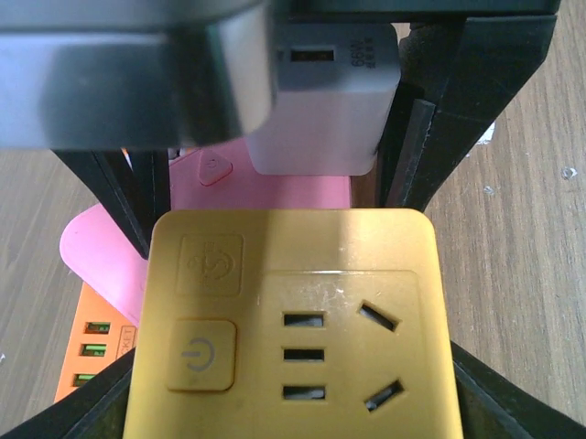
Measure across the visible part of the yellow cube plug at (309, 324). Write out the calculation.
Physical span ≈ 5.6 cm
Endpoints: (140, 324), (446, 324)
Apparent span = 446 − 140 = 306 px
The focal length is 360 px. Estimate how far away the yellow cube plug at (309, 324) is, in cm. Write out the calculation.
Depth = focal length × physical span ÷ apparent span = 360 × 5.6 ÷ 306 = 6.6 cm
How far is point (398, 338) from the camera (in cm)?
6.3
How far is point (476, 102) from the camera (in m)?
0.07
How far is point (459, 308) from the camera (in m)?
0.14
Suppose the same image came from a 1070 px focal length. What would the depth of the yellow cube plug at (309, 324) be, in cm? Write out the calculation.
Depth = focal length × physical span ÷ apparent span = 1070 × 5.6 ÷ 306 = 19.6 cm
